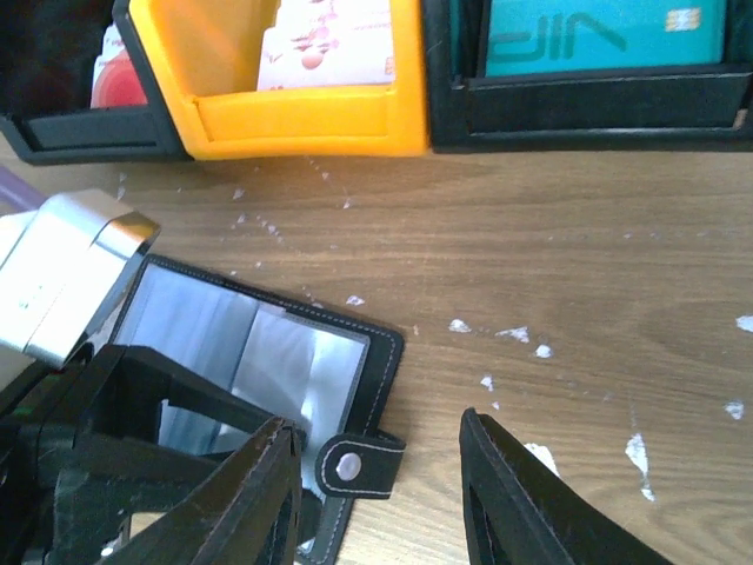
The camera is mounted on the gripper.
Does the bluish card near column 537, row 35 appear somewhere other than right of the photo's centre?

No

If only the left half of the picture were blacked out, would the bluish card near column 537, row 35 be mostly blacked out too?

No

